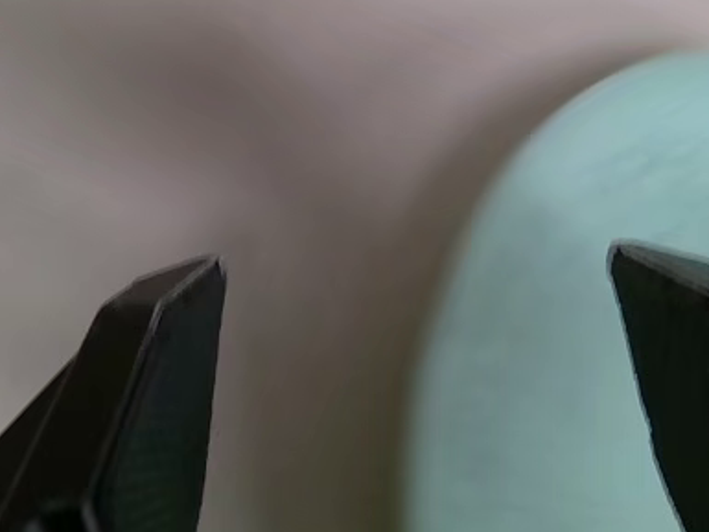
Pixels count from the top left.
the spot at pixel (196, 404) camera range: 8.5 centimeters
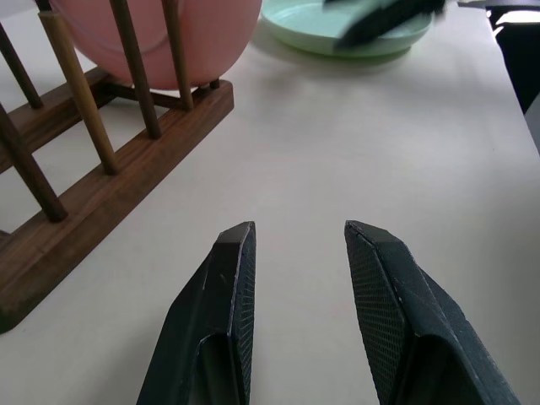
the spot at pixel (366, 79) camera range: 31.1 centimeters
